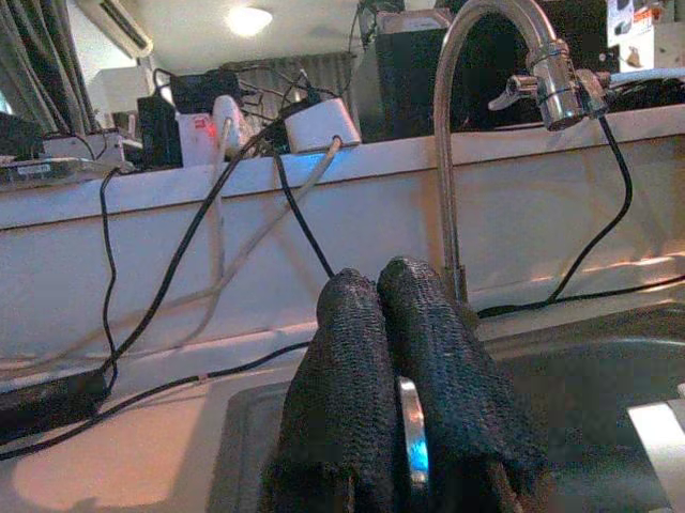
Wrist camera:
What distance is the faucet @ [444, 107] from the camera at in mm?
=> The depth is 436mm.
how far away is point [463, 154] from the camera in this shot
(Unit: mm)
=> The camera is 505mm from point [463, 154].
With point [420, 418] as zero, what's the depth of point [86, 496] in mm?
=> Roughly 263mm.
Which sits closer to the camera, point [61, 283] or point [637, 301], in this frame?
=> It looks like point [61, 283] is nearer.
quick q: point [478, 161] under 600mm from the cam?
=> yes
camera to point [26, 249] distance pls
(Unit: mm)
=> It's about 431mm away.
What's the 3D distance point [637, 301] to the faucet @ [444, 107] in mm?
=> Around 359mm.
